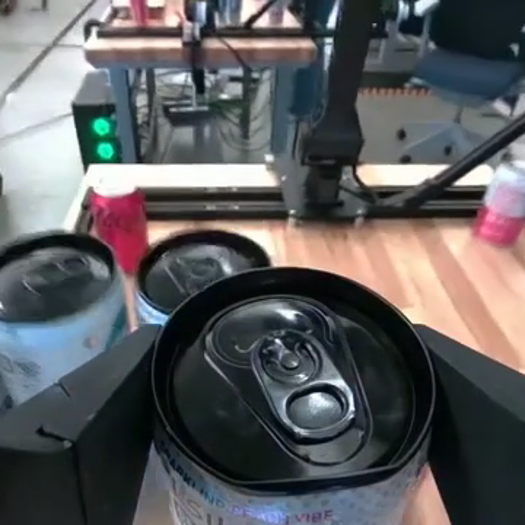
1. Is the blue-label can at (x=50, y=289) supposed to come closer to the camera or go farther from the camera to get to the red can at (x=117, y=199)?
farther
2. Pretend the robot grabs the red can at (x=117, y=199) and brings it to the black-topped can at (x=201, y=255). Does the gripper carry it left or right in the frame?
right
3. To end up at the blue-label can at (x=50, y=289), should the black-topped can at (x=201, y=255) be nudged left or right?
left
4. Is the red can at (x=117, y=199) wider than 5 cm in width?
Yep
5. With respect to the black-topped can at (x=201, y=255), where is the red can at (x=117, y=199) in depth from the camera: farther or closer?
farther
6. In the image, going from the blue-label can at (x=50, y=289) to the red can at (x=117, y=199), is the direction up or down?
up
